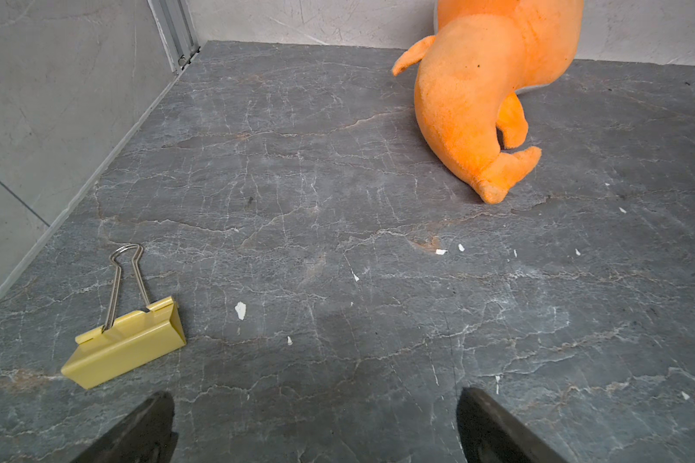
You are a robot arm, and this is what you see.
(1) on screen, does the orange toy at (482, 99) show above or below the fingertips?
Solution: above
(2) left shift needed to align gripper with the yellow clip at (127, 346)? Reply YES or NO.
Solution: YES
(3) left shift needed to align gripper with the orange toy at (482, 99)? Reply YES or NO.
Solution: NO
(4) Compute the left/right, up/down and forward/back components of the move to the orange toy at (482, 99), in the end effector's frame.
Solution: right by 11.7 cm; up by 8.4 cm; forward by 16.6 cm
